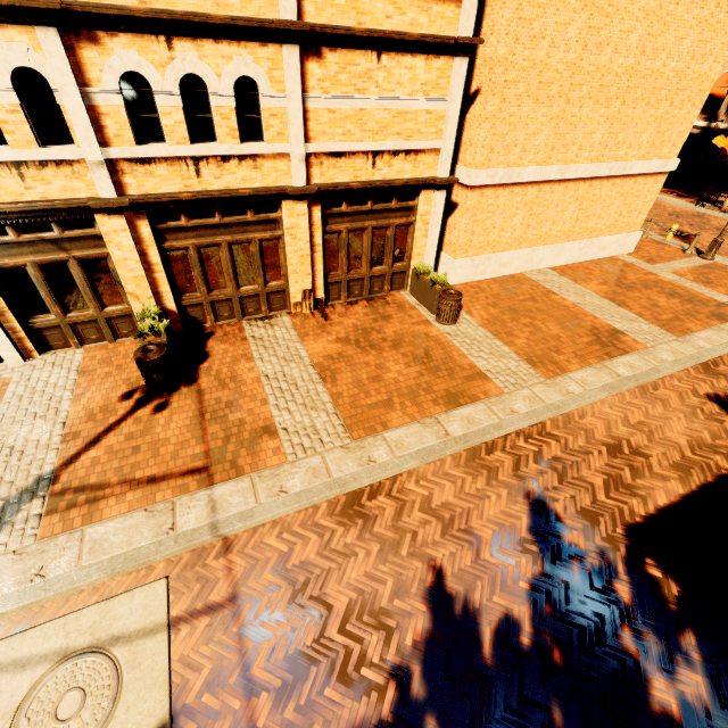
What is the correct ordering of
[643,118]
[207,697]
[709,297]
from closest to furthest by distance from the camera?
[207,697] < [643,118] < [709,297]

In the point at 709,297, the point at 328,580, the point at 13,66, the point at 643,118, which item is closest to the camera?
the point at 328,580

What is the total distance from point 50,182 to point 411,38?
25.5 feet

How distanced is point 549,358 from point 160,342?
30.6 ft

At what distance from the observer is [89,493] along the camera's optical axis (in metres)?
6.00

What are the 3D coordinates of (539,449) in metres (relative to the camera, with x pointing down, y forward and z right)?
(1.70, 7.21, 3.48)

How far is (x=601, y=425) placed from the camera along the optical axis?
7.77m

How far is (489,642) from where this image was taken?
4.72 m

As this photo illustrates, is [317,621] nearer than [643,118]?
Yes

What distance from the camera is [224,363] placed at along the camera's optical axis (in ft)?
28.6

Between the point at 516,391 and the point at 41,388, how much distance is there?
10398 mm

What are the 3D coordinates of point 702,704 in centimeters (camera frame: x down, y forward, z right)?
(405, 432, 402)

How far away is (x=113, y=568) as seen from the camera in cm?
509

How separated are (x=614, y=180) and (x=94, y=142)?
1523cm

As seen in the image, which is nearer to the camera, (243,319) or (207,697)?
(207,697)

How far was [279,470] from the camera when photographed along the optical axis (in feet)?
21.1

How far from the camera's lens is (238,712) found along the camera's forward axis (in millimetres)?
4113

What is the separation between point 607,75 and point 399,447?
12034 mm

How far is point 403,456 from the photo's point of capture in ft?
22.2

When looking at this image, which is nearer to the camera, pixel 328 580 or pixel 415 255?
pixel 328 580

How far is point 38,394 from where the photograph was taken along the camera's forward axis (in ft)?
25.1

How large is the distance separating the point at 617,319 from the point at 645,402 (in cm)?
365

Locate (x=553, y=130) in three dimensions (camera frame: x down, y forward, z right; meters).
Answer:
(-6.82, 10.62, 5.52)
